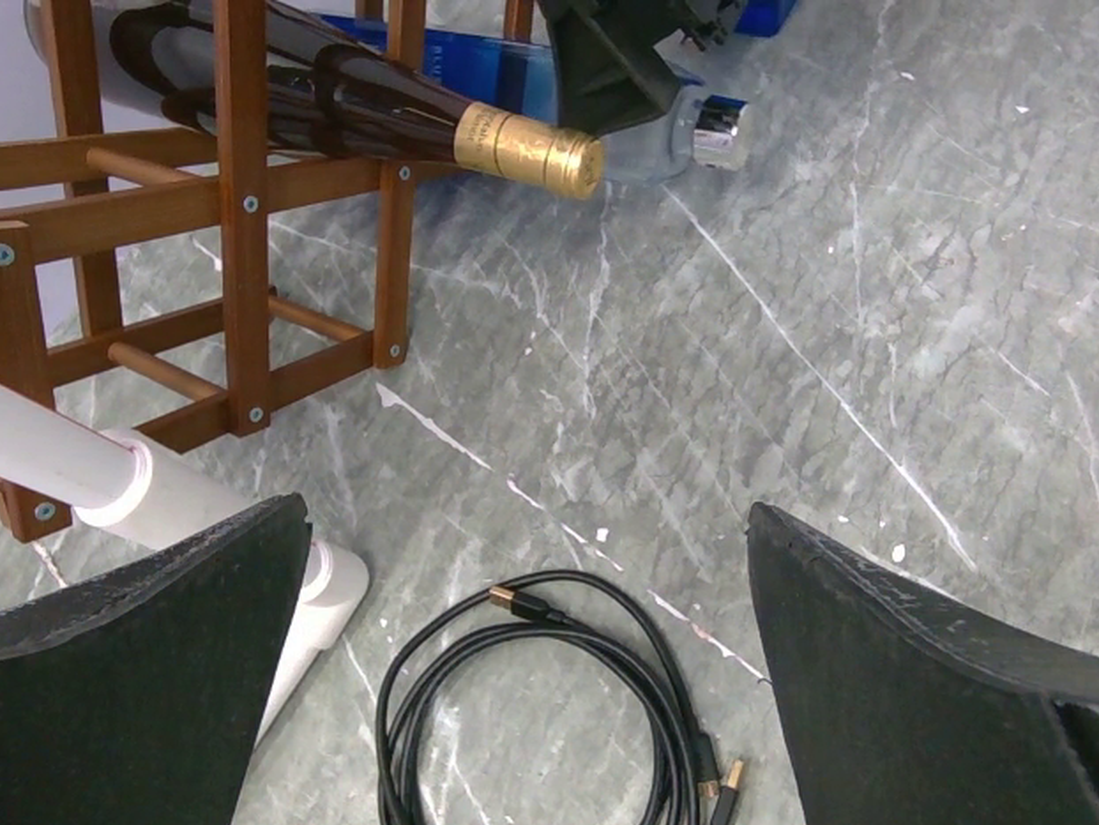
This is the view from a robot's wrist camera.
- Dragging the mouse pointer from the bottle at (352, 106) to the silver cap at (721, 131) in this image, which way would it move, left or right?
- right
- Two claims: the silver cap at (721, 131) is to the left of the bottle at (352, 106), or the silver cap at (721, 131) is to the right of the bottle at (352, 106), from the camera's view. Which direction appears in the false claim: right or left?
- left
